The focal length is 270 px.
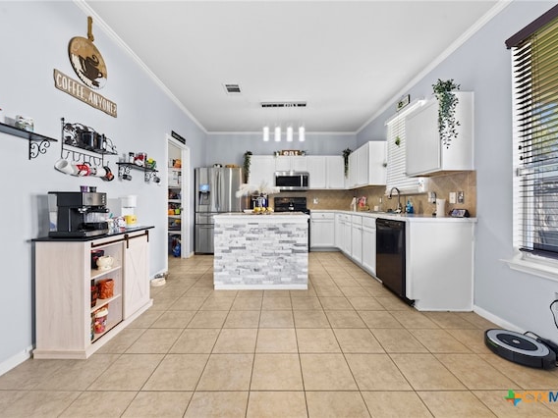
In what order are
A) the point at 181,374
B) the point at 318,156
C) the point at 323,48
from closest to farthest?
the point at 181,374, the point at 323,48, the point at 318,156

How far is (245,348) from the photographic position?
6.92 feet

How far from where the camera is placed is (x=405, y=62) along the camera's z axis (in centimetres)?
349

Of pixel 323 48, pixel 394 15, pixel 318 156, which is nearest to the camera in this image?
pixel 394 15

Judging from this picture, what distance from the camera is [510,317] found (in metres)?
2.41

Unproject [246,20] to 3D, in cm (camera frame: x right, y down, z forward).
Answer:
(-32, -183, 265)

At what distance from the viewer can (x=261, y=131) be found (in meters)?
6.71

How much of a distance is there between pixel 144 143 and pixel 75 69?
128 cm

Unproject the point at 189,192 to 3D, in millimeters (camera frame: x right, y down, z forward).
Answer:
(-1823, -325, 5518)

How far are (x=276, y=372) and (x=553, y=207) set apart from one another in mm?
2341

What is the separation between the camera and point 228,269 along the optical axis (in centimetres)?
356

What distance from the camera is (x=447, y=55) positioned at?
10.5ft

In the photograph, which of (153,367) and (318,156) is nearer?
(153,367)

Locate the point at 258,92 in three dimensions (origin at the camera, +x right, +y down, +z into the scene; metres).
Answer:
(-0.33, -1.86, 4.39)

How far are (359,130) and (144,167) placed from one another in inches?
198

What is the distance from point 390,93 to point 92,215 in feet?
14.6

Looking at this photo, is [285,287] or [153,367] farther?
[285,287]

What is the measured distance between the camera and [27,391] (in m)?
1.59

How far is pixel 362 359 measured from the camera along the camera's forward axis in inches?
77.8

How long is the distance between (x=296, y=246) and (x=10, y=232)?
270cm

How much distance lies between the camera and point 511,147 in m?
2.39

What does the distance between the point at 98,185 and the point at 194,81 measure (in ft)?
7.13

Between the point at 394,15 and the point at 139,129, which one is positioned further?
the point at 139,129
